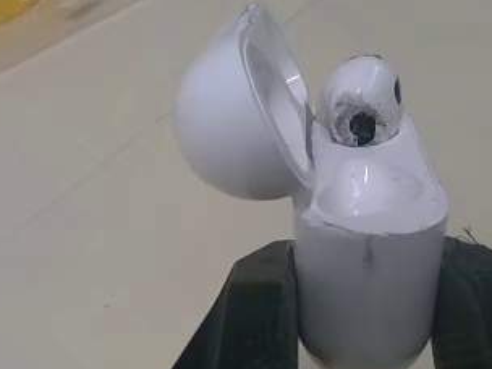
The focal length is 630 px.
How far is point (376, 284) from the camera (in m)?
0.08
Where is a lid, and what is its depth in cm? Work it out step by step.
Position in the image: (243, 118)
Opposite edges: (213, 39), (273, 198)
Size in the image = √((273 − 213)² + (198 − 39)²) = 170 px
True size ≈ 2.2 cm
Depth = focal length × true size ÷ size in the image = 630 × 2.2 ÷ 170 = 8.2 cm
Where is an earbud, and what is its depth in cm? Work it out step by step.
Position in the image: (363, 110)
Opposite edges: (360, 57), (360, 146)
Size in the image = 146 − 57 = 89 px
True size ≈ 1.2 cm
Depth = focal length × true size ÷ size in the image = 630 × 1.2 ÷ 89 = 8.5 cm
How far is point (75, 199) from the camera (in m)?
0.29
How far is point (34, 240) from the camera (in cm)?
27.0
